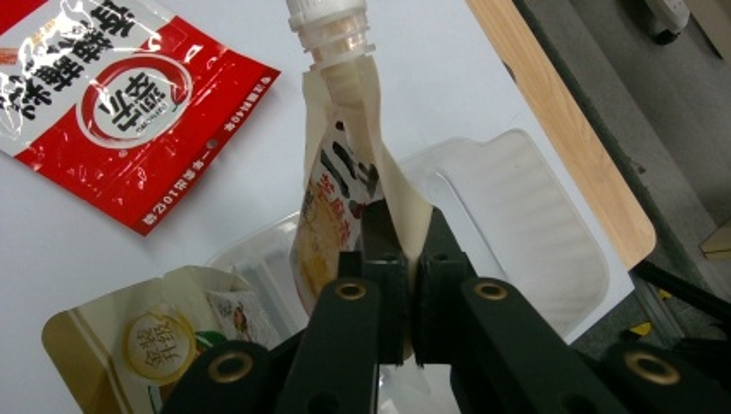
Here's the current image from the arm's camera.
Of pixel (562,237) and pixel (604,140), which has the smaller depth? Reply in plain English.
Of pixel (562,237) and pixel (604,140), the shallower in depth is pixel (562,237).
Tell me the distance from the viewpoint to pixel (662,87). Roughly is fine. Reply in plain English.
In camera coordinates, pixel (662,87) has a depth of 56 inches.
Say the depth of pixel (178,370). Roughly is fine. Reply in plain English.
The z-distance from the camera to pixel (178,370) is 5 inches.
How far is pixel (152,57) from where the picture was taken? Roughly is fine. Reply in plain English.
The distance between the lens and pixel (152,57) is 11 inches.
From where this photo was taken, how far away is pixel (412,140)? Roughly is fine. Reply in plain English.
The estimated depth of pixel (412,140) from the camera is 13 inches.
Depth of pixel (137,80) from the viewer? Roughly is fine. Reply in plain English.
As far as I can tell, pixel (137,80) is 11 inches from the camera.
